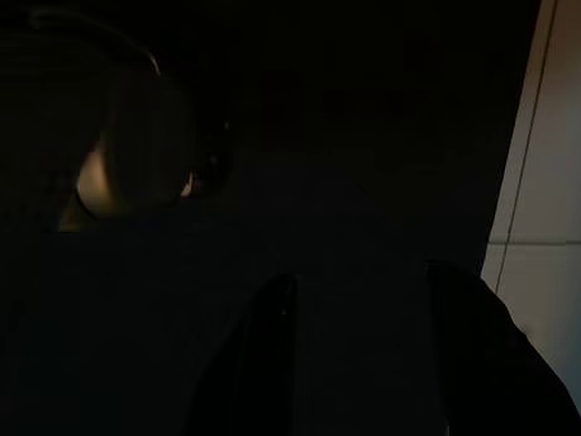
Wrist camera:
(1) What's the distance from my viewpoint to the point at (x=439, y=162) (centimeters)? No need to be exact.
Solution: 44 cm
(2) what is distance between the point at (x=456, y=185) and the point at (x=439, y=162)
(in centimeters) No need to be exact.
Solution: 3 cm
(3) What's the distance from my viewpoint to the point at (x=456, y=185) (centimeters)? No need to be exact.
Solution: 45 cm
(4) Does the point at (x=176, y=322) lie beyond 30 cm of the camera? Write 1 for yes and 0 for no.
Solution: 1
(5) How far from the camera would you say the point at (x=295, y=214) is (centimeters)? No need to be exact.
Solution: 45 cm
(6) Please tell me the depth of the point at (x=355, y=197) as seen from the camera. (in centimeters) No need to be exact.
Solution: 45 cm
